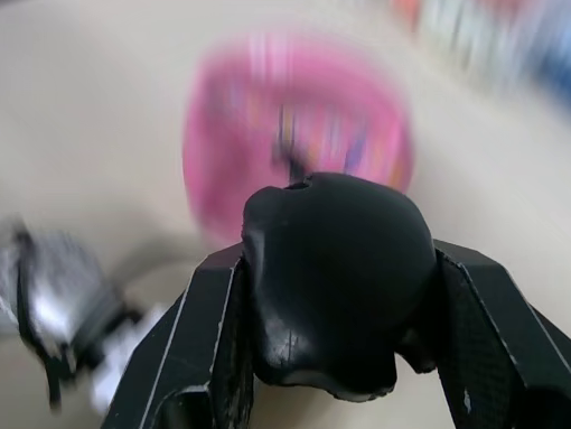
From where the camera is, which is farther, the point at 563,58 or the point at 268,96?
the point at 563,58

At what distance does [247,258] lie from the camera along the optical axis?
80 millimetres

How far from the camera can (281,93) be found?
34.1 cm

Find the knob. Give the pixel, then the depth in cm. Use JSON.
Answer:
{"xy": [338, 283], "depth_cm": 7.4}

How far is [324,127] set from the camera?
345 millimetres

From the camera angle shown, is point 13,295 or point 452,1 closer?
point 13,295

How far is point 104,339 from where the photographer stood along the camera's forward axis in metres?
0.264

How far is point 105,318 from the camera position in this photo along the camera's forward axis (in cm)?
26.8

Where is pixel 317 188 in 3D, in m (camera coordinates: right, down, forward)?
(0.006, -0.005, 0.087)

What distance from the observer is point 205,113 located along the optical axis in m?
0.311

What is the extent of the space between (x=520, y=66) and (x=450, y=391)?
54.3cm

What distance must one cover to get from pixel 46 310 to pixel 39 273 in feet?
0.078

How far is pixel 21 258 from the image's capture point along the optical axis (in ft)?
0.878

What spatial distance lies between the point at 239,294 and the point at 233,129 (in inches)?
10.40

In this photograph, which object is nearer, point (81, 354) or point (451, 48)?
point (81, 354)

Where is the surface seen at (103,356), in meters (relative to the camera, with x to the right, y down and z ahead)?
(-0.109, 0.085, 0.260)

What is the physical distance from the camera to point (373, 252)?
0.254ft

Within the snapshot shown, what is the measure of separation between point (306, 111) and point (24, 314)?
237 millimetres
